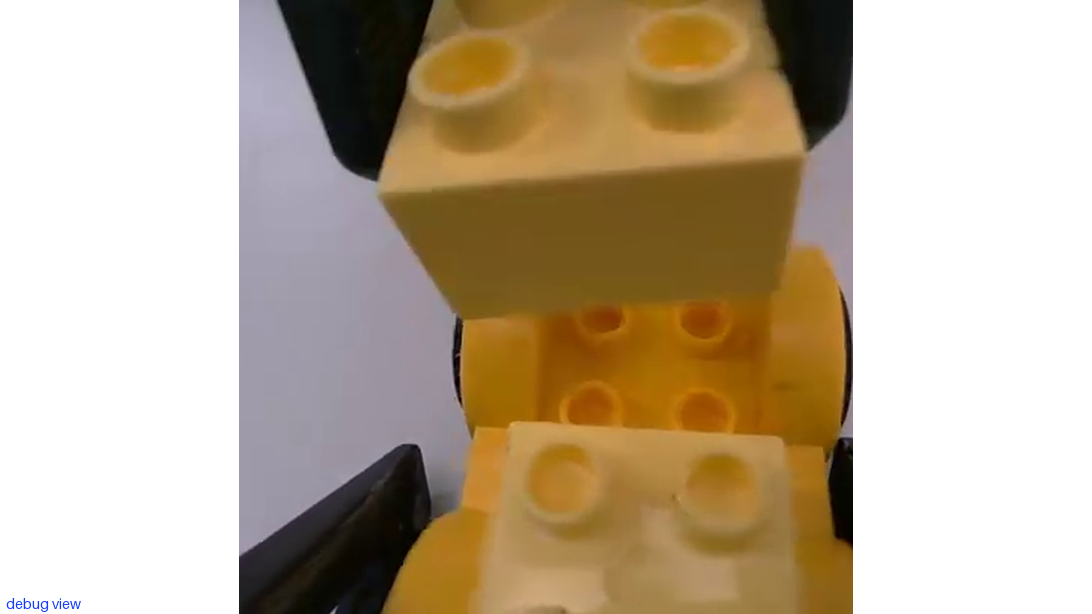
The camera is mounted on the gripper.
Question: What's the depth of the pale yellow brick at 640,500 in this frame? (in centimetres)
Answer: Approximately 6.0 centimetres

